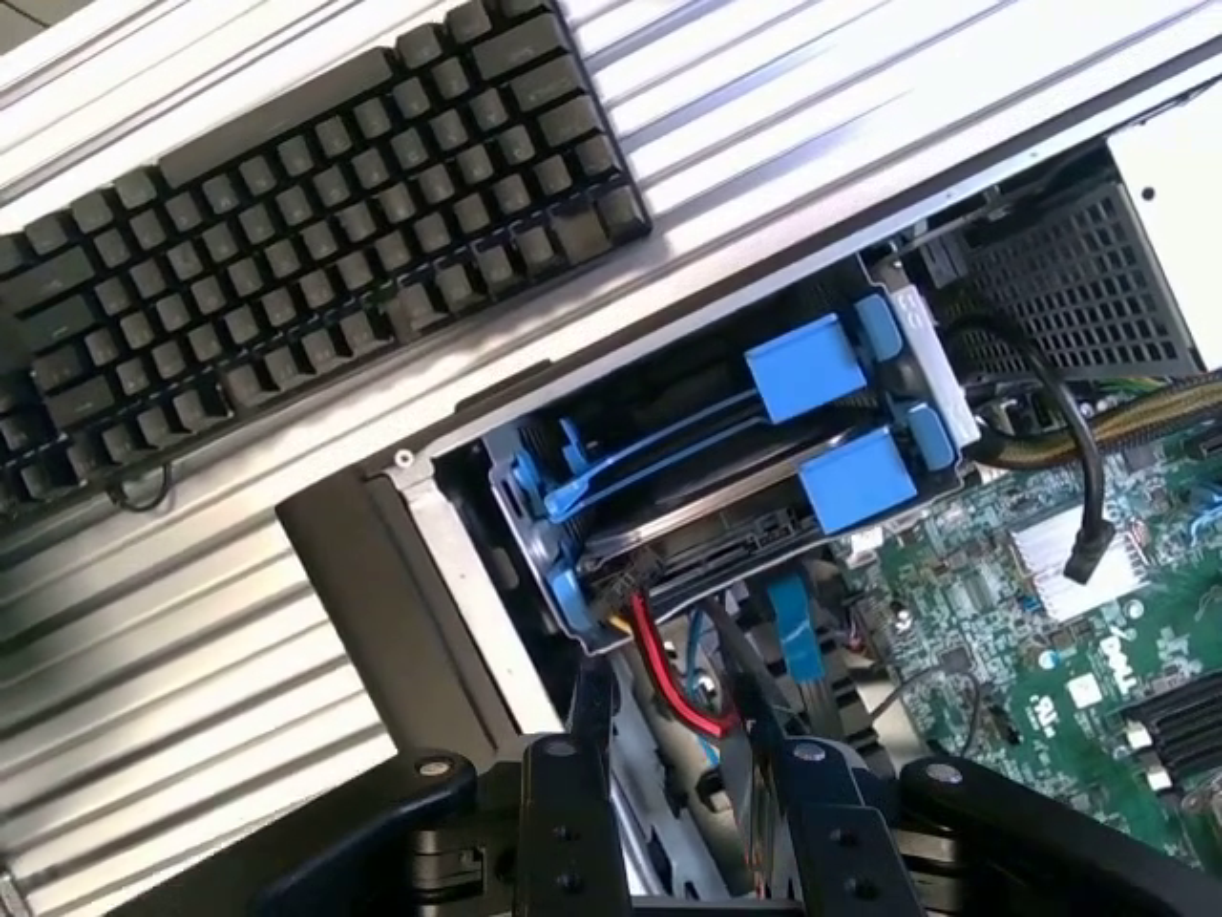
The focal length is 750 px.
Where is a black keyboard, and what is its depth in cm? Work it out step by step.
Position in the image: (440, 176)
Opposite edges: (215, 131), (334, 379)
Span in the image = √((334 − 215)² + (379 − 131)²) = 275 px
Actual span ≈ 11.8 cm
Distance from the camera = focal length × actual span ÷ span in the image = 750 × 11.8 ÷ 275 = 32.2 cm
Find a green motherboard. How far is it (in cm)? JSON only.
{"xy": [948, 593], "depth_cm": 32.9}
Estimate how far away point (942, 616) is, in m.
0.330
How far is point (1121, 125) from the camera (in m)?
0.174
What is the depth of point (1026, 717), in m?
0.331
